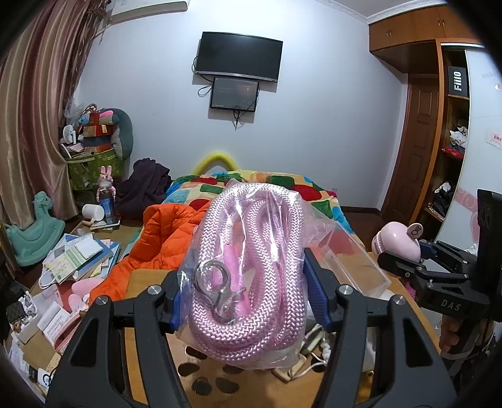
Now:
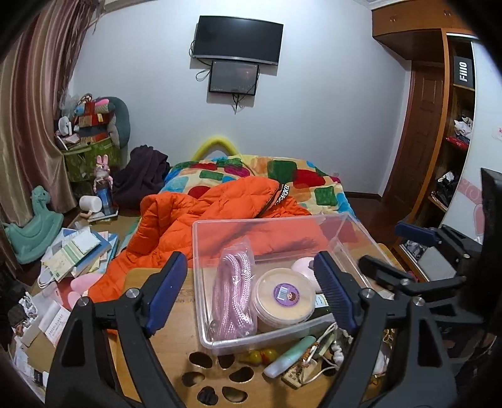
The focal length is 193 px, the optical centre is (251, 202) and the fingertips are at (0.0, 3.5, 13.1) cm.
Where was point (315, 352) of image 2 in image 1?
[303, 347]
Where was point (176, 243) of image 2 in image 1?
[177, 248]
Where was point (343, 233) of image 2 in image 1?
[337, 244]
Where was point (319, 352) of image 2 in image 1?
[308, 347]
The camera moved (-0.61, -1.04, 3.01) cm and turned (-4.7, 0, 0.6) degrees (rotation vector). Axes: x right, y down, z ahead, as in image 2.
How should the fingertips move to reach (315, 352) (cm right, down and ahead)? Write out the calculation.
Same point in image 1: (303, 347)
Lens distortion: too large to triangulate
Depth by eye: about 15.5 cm
Right of the camera: about 7.0 cm
Down from the camera: about 16.4 cm
From the fingertips = (right, down, depth) - fingertips = (7.0, 16.4, 15.5) - (0.0, 3.5, 13.1) = (7.0, 12.9, 2.4) cm
If I closed now, would that point be between the fingertips? no
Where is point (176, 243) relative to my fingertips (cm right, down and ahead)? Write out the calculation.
Same point in image 1: (177, 248)
Lens distortion: too large to triangulate
Depth by eye: about 32.8 cm
Right of the camera: about -13.6 cm
Down from the camera: about 7.3 cm
From the fingertips = (right, down, depth) - fingertips = (-13.6, 7.3, 32.8) - (0.0, 3.5, 13.1) = (-13.6, 3.8, 19.7) cm
If I closed now, would that point be between the fingertips? no
